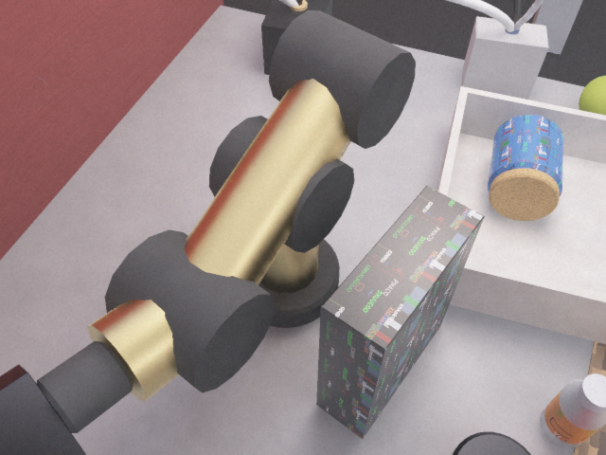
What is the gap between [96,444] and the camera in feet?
1.77

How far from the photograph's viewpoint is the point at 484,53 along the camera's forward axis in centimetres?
80.9

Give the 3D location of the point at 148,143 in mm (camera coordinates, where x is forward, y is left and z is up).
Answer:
(793, 216, 117)

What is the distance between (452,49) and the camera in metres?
2.44

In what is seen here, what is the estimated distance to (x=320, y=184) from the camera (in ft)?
1.51

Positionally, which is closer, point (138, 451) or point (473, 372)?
point (138, 451)

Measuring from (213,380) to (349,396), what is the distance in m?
0.12

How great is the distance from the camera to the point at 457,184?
0.74 meters

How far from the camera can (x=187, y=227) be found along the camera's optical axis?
27.61 inches

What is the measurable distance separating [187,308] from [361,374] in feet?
0.48

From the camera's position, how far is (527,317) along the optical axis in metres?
0.60

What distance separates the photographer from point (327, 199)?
48.8 centimetres

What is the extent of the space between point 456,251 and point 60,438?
0.32m

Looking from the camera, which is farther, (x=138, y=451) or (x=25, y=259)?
(x=25, y=259)

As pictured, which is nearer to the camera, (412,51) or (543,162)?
(543,162)

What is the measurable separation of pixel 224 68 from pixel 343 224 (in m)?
0.36

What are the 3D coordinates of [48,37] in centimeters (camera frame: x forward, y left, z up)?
(64.6, 28.6, 21.4)
